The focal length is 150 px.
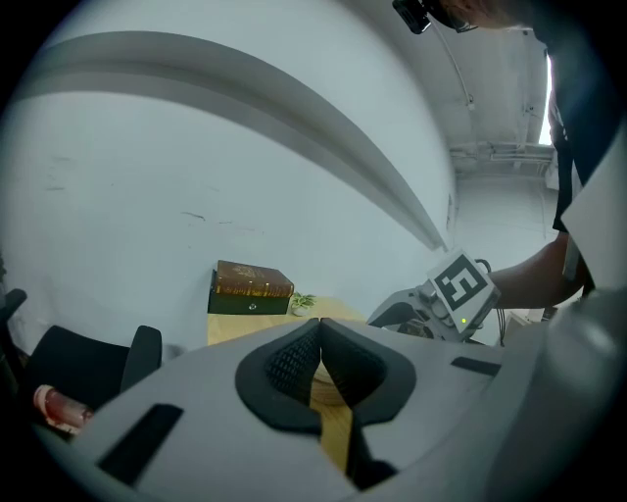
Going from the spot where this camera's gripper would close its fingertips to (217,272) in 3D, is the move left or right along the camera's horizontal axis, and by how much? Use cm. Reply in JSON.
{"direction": "left", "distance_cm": 26.6}

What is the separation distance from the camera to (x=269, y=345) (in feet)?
0.23

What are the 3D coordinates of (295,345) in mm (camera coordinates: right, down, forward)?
(-12, 56, 75)

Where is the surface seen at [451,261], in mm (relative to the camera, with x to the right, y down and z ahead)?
(178, 16, 154)

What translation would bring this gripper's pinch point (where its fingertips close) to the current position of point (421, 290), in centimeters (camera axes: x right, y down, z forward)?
(14.3, 0.6, 7.0)

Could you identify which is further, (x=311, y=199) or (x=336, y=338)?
(x=311, y=199)

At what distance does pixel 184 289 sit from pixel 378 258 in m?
1.07

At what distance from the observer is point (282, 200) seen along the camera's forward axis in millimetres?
539

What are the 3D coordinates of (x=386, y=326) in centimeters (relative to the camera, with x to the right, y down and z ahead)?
(12.2, 13.6, 22.4)

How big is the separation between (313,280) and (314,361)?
0.61 m

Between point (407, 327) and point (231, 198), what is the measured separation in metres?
0.57

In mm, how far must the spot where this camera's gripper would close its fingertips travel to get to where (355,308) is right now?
948

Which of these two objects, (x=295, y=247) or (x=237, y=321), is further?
(x=295, y=247)

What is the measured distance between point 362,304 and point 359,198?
0.72 metres

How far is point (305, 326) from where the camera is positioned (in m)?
0.10

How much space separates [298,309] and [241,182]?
466mm

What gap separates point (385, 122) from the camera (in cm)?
57.1

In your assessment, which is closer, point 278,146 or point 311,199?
point 278,146

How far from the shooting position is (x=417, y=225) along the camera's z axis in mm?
1374

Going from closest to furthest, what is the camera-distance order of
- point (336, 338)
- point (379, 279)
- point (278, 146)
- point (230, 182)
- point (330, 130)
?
point (336, 338) → point (230, 182) → point (278, 146) → point (330, 130) → point (379, 279)

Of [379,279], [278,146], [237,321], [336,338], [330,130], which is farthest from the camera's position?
[379,279]

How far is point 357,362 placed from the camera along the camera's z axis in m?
0.07

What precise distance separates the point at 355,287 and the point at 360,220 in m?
0.42

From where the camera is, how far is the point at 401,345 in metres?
0.06

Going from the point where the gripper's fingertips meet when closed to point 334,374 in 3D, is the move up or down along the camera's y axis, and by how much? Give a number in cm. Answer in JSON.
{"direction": "down", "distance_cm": 3.3}

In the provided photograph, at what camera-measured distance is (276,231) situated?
549 millimetres

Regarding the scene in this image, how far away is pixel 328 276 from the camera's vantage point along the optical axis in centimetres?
74.7
